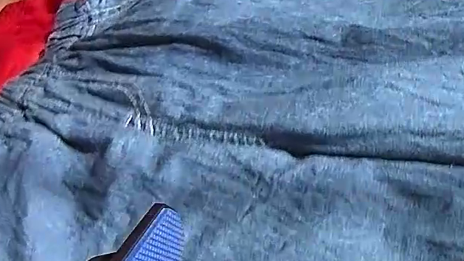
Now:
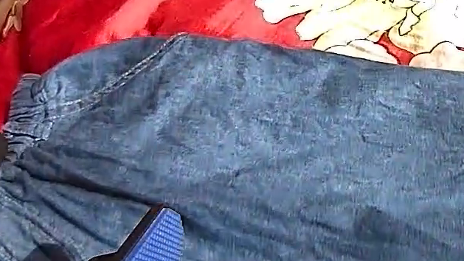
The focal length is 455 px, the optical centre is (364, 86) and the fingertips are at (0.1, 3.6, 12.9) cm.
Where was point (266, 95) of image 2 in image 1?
out of view
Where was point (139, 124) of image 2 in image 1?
[174, 1]
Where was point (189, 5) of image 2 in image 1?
out of view
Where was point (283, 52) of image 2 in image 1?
out of view
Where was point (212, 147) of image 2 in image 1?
[233, 3]
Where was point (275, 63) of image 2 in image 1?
out of view
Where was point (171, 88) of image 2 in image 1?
out of view
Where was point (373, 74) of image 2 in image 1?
out of view
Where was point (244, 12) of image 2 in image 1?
out of view
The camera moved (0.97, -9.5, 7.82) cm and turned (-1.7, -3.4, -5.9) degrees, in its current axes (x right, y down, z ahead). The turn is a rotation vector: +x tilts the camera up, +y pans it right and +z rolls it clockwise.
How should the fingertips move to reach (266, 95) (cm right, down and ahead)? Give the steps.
Same point in image 1: out of view, so can't triangulate
Estimated depth ~ 22.1 cm
Right of the camera = (x - centre x) * depth / focal length = (266 - 364) * 22.1 / 455 = -4.8 cm
Down from the camera = (y - centre y) * depth / focal length = (95 - 86) * 22.1 / 455 = 0.4 cm
Offset = (right, down, depth) - fingertips = (-4.8, 0.4, 22.1) - (0.1, 3.6, 12.9) = (-4.9, -3.2, 9.2) cm
If I closed now, would that point be between the fingertips? no
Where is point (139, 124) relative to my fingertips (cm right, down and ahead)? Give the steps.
Same point in image 1: (174, 1)
Lens distortion: too large to triangulate
Estimated depth ~ 20.2 cm
Right of the camera ~ -11.0 cm
Down from the camera ~ 1.9 cm
Offset = (right, down, depth) - fingertips = (-11.0, 1.9, 20.2) - (0.1, 3.6, 12.9) = (-11.1, -1.7, 7.3) cm
If I closed now, would that point be between the fingertips? no
